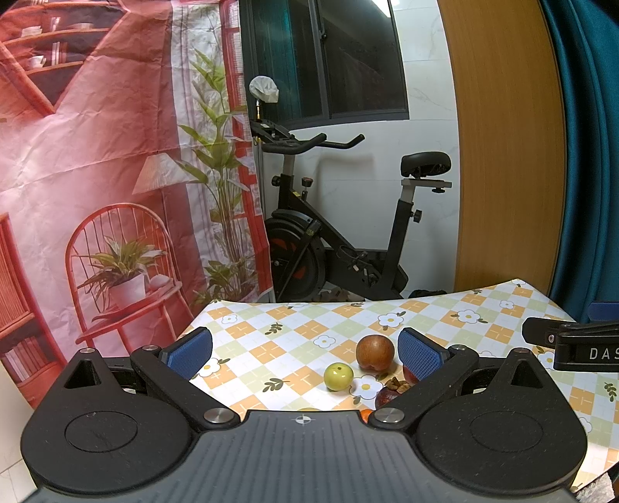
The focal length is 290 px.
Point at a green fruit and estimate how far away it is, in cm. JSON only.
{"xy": [338, 376], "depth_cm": 41.0}
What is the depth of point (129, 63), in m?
0.646
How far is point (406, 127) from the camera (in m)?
1.182
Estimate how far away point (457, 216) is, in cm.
121.1
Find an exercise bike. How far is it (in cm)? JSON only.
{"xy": [304, 264], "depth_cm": 141.3}
